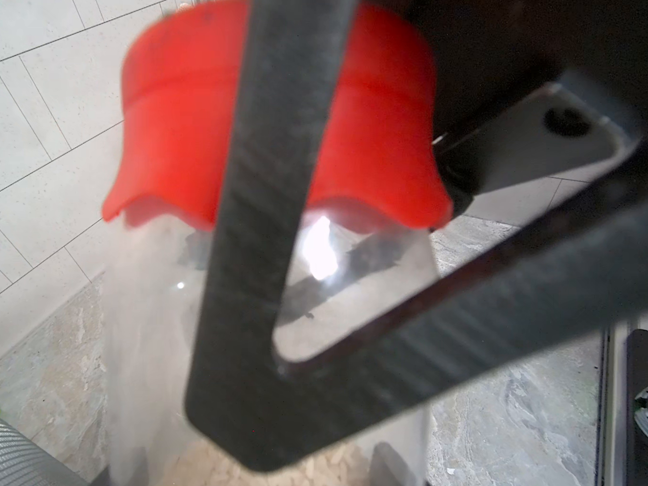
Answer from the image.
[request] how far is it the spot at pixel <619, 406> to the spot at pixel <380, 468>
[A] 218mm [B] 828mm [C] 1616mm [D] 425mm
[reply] [D] 425mm
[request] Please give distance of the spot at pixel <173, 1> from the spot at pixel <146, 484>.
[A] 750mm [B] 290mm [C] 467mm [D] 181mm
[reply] [A] 750mm
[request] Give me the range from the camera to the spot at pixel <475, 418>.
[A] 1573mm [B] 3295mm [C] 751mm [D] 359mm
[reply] [D] 359mm
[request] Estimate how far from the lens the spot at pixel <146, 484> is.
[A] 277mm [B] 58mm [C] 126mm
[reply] [B] 58mm
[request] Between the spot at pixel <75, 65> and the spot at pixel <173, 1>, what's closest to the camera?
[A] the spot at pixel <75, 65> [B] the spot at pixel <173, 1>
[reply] [A] the spot at pixel <75, 65>
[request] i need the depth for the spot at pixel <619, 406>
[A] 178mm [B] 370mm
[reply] [B] 370mm
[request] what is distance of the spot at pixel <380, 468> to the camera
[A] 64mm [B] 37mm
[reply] [A] 64mm
